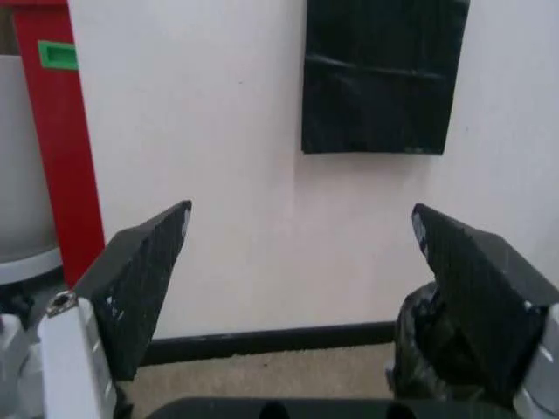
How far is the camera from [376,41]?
0.491 m

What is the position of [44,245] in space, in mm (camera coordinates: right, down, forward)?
(-656, 75, 791)

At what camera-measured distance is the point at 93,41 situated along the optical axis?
46.1 centimetres

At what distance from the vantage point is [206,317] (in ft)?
2.179

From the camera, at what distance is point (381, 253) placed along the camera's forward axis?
692mm

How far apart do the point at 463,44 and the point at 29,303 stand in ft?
3.788

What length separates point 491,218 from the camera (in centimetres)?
69.1

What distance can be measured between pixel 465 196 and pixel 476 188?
28 mm

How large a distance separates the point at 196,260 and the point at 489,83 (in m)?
0.671

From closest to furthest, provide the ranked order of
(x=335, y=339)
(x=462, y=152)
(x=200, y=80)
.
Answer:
1. (x=200, y=80)
2. (x=462, y=152)
3. (x=335, y=339)

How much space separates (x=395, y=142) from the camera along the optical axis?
55.6cm

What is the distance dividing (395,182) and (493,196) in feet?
0.832

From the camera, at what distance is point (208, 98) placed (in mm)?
513

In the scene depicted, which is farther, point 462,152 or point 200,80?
point 462,152

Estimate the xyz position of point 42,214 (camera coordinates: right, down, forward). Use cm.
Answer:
(-62.9, 0.8, 75.1)

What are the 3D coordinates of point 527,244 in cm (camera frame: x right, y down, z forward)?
(65.4, 6.7, 73.2)

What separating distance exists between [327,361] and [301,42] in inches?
22.48

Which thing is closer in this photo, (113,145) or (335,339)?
(113,145)

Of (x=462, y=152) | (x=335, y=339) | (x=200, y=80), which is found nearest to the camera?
(x=200, y=80)

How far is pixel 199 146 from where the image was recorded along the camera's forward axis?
53.8 cm

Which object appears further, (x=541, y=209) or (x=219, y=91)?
(x=541, y=209)

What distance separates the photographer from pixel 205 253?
611 mm

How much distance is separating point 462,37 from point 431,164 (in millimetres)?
196
